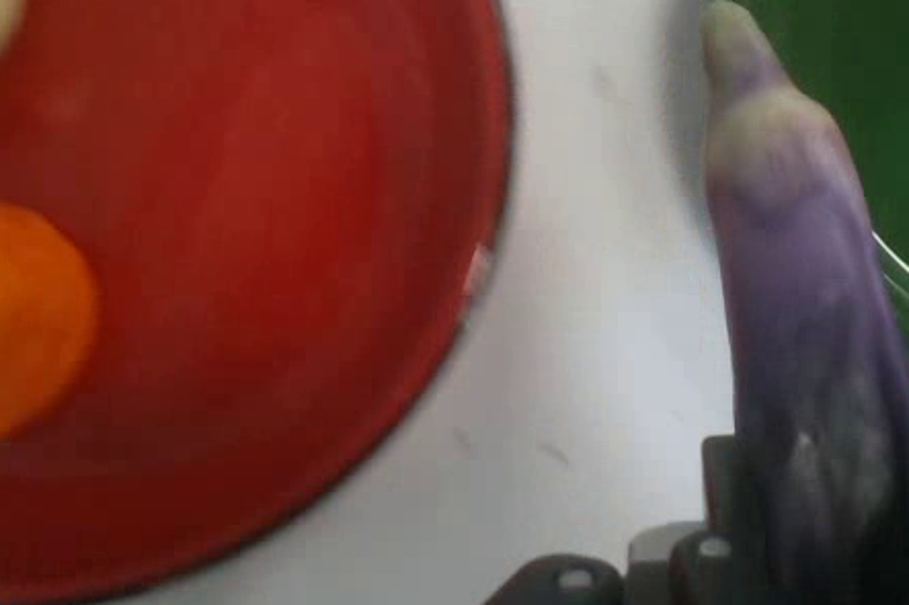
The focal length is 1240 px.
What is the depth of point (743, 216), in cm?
16.5
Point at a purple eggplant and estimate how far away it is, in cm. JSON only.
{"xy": [827, 398], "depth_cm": 15.8}
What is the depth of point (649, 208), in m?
0.354
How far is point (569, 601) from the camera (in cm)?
12.9
